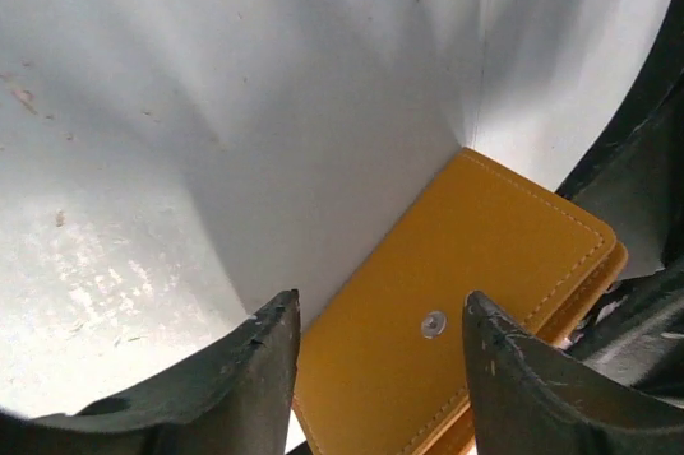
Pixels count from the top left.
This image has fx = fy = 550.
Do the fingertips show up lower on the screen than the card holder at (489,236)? Yes.
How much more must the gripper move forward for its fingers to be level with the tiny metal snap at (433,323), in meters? Roughly 0.010 m.
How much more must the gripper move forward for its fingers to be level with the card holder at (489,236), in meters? Roughly 0.033 m.
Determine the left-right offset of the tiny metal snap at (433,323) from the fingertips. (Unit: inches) 0.6 in right to line up with the tiny metal snap at (433,323).
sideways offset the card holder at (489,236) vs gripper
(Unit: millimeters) About 35 mm right.
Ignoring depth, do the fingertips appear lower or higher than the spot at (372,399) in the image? In the image, the fingertips appear higher than the spot at (372,399).
